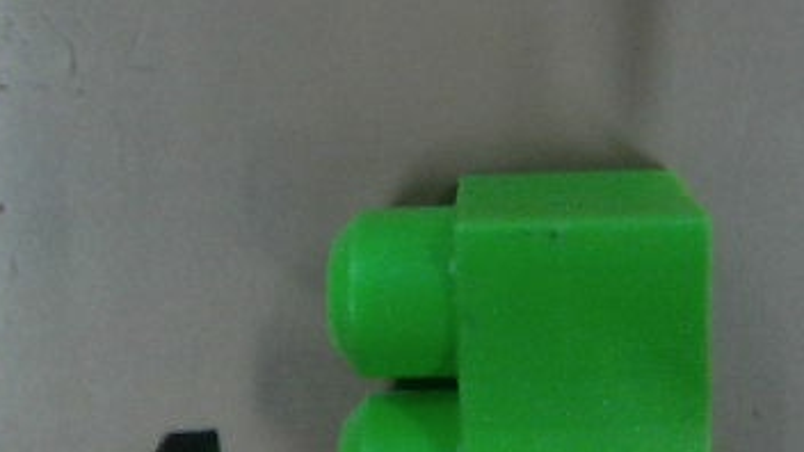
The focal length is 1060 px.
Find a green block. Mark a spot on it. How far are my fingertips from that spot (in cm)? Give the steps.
Where the fingertips would meet: pixel (539, 450), depth ≈ 16.0 cm
Green block: pixel (556, 291), depth ≈ 15.6 cm
Forward = object depth − fingertip depth = 15.6 − 16.0 = -0.4 cm
Right of the fingertips ≈ 0.2 cm
Down from the fingertips ≈ -2.5 cm
Distance = √(forward² + right² + down²) = √((-0.4)² + 0.2² + (-2.5)²) = 2.5 cm
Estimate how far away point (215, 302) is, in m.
0.191
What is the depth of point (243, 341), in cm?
19.2
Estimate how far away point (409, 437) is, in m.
0.167
